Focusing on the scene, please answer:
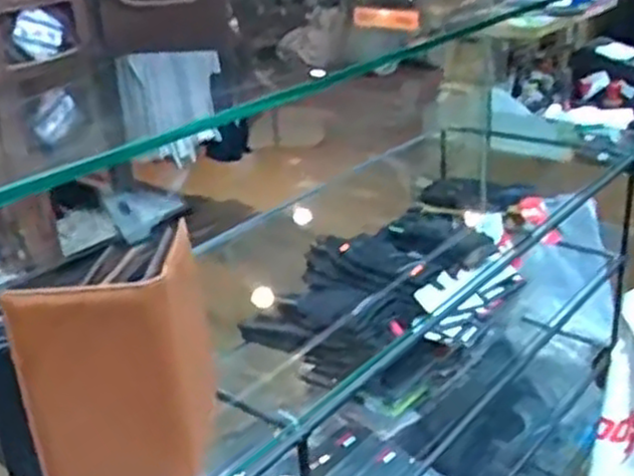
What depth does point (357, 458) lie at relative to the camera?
3.612 ft

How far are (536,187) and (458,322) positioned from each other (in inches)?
23.92

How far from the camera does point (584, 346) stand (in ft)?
4.86

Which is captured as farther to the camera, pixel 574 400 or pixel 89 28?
pixel 574 400

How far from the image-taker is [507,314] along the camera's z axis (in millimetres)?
1461

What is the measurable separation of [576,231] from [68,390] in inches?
45.89

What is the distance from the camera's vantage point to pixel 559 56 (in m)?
1.85

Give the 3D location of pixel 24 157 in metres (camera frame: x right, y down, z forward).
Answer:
(-0.932, -0.257, 2.511)

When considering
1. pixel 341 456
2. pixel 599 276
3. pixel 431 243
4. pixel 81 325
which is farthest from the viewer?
pixel 599 276

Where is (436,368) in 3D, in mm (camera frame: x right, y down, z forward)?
(177, 192, 1155)

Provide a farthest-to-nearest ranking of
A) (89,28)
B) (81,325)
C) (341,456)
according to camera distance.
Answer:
(341,456)
(89,28)
(81,325)

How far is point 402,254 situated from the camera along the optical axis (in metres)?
1.20

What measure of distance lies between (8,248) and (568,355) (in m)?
2.01

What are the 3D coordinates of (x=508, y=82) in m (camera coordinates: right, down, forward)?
(0.377, -0.304, 1.545)

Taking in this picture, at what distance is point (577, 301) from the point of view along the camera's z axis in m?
1.57

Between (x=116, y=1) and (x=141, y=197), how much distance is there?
2.15 metres

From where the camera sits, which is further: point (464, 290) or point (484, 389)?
point (484, 389)

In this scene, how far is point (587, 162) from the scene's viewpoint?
4.698ft

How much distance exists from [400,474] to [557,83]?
0.91 meters

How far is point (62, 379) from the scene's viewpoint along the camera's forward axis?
540 millimetres

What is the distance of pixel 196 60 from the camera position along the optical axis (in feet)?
9.25

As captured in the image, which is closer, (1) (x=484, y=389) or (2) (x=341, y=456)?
(2) (x=341, y=456)

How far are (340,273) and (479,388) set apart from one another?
59.4 centimetres
